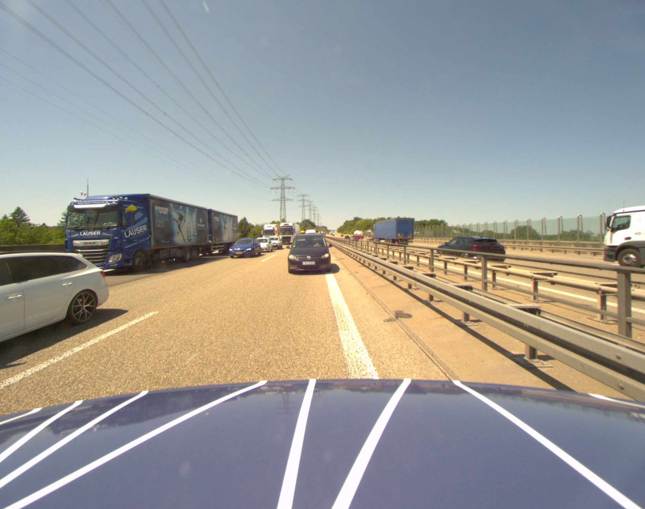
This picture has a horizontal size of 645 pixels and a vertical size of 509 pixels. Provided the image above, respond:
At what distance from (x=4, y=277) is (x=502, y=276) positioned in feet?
30.4

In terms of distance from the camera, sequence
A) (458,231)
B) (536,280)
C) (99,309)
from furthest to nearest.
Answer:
1. (458,231)
2. (536,280)
3. (99,309)

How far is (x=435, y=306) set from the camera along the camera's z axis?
4.69 m

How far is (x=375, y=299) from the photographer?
6.91 metres

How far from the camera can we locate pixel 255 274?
488 inches

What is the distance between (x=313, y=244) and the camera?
40.8 feet

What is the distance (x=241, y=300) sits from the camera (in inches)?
293

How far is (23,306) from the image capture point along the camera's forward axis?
4.09 metres

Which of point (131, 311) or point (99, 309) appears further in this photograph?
point (131, 311)

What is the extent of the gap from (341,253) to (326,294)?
1423 centimetres

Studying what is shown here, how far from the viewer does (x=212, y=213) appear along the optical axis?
891 inches

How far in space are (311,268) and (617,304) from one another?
26.5 feet

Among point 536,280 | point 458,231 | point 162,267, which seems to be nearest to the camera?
point 536,280

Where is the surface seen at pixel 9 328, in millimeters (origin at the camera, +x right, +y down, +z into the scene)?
(-4457, 1044, 3889)

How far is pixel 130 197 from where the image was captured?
42.7 feet

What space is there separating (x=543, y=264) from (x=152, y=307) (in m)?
12.1

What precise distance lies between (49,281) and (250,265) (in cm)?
1134

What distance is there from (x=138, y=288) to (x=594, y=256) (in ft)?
104

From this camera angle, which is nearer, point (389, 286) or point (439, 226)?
point (389, 286)

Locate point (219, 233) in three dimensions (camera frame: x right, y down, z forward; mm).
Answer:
(-9052, -1851, 24133)

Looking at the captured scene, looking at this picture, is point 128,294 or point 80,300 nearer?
point 80,300

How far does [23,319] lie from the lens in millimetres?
4074

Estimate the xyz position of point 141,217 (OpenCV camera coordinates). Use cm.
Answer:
(-897, -184, 1345)
